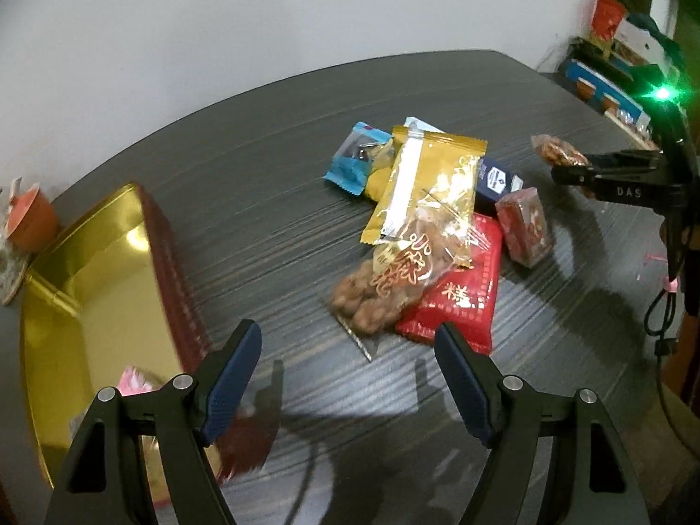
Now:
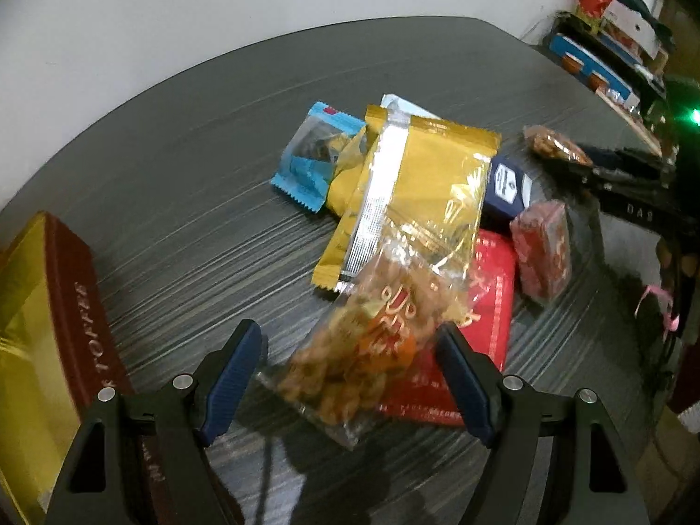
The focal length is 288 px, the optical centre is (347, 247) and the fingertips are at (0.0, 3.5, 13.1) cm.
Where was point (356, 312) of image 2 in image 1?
[391, 246]
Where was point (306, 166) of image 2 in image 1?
[351, 163]
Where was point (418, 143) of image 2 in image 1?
[429, 150]
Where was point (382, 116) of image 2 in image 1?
[404, 132]
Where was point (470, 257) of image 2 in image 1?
[468, 224]
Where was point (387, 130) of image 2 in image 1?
[408, 142]
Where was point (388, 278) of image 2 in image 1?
[415, 229]
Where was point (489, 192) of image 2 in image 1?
[481, 185]
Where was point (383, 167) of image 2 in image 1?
[405, 165]
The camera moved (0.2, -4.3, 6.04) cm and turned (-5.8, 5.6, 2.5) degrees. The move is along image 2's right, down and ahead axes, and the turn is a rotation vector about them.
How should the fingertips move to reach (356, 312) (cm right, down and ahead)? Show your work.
Same point in image 1: (391, 246)
Lens distortion: small
Without the rotation = (391, 246) rotated by (5.8, -5.6, -2.5) degrees = (362, 216)
Shift in y = 216 - 312 = -96 px
Pixels from centre = 216 - 247 = -31 px
Depth = (focal length * move down - pixels from centre * move ahead) / shift = (288 * (-4.3) - (-31) * 6.04) / (-96) = (-1238.4 - (-187.24)) / (-96) = -1051.16 / (-96) = 10.9 cm
Right of the camera = (x - centre x) * depth / focal length = (356 - 347) * 10.9 / 288 = 0.3 cm
Down from the camera = (y - centre y) * depth / focal length = (312 - 247) * 10.9 / 288 = 2.5 cm
From the fingertips = (right, down, depth) - fingertips = (0.3, 2.5, 10.9) - (0.0, 3.5, 13.1) = (0.3, -1.0, -2.2) cm
Would the fingertips close on that exact spot? maybe
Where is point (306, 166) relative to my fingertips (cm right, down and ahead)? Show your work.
Same point in image 1: (351, 163)
Lens distortion: small
Without the rotation = (351, 163) rotated by (5.8, -5.6, -2.5) degrees = (318, 130)
Shift in y = 130 - 166 = -36 px
Pixels from centre = 130 - 247 = -117 px
Depth = (focal length * move down - pixels from centre * move ahead) / shift = (288 * (-4.3) - (-117) * 6.04) / (-36) = (-1238.4 - (-706.68)) / (-36) = -531.72 / (-36) = 14.8 cm
Right of the camera ~ -2.2 cm
Down from the camera ~ -4.3 cm
From the fingertips = (right, down, depth) - fingertips = (-2.2, -4.3, 14.8) - (0.0, 3.5, 13.1) = (-2.2, -7.8, 1.7) cm
Would the fingertips close on that exact spot? no
